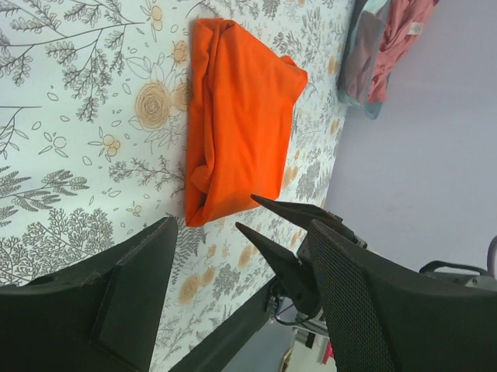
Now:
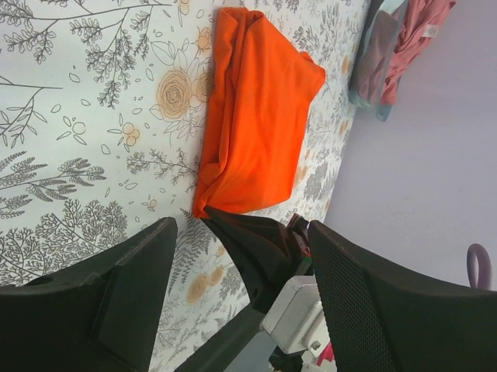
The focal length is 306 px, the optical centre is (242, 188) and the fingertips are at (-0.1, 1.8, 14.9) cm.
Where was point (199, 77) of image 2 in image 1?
[177, 87]
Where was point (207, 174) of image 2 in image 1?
[197, 177]
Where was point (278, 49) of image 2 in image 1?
[255, 55]
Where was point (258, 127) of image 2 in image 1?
[240, 131]
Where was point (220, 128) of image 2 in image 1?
[203, 133]
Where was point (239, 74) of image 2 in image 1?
[215, 81]
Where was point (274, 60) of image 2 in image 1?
[252, 65]
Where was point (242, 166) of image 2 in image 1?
[228, 168]
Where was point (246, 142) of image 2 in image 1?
[230, 145]
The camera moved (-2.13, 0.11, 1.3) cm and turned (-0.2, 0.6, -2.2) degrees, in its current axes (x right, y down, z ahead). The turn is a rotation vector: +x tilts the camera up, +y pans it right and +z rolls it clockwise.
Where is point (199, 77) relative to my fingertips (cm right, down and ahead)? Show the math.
Match in image 1: (177, 87)
Lens distortion: small
Corrected for the turn = (177, 87) rotated by (0.2, -0.6, 2.2) degrees = (178, 83)
Disparity in x = 178 - 199 = -21 px
Pixels from centre = 178 - 242 = -64 px
Depth = (focal length × move right - pixels from centre × move ahead) / disparity = (306 × (-2.13) - (-64) × 1.3) / (-21) = (-651.78 - (-83.2)) / (-21) = -568.58 / (-21) = 27.1 cm
Right of the camera ≈ -3.8 cm
Down from the camera ≈ -10.0 cm
From the fingertips = (right, down, depth) - fingertips = (-3.8, -10.0, 27.1) - (-0.1, 1.8, 14.9) = (-3.7, -11.8, 12.2) cm
Between the fingers? no
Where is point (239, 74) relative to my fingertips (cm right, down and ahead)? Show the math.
Match in image 1: (215, 81)
Lens distortion: small
Corrected for the turn = (215, 81) rotated by (0.2, -0.6, 2.2) degrees = (216, 79)
Disparity in x = 216 - 239 = -23 px
Pixels from centre = 216 - 242 = -26 px
Depth = (focal length × move right - pixels from centre × move ahead) / disparity = (306 × (-2.13) - (-26) × 1.3) / (-23) = (-651.78 - (-33.8)) / (-23) = -617.98 / (-23) = 26.9 cm
Right of the camera = (x - centre x) × depth / focal length = (239 - 242) × 26.9 / 306 = -0.3 cm
Down from the camera = (y - centre y) × depth / focal length = (74 - 188) × 26.9 / 306 = -10.0 cm
From the fingertips = (right, down, depth) - fingertips = (-0.3, -10.0, 26.9) - (-0.1, 1.8, 14.9) = (-0.2, -11.8, 12.0) cm
Between the fingers? no
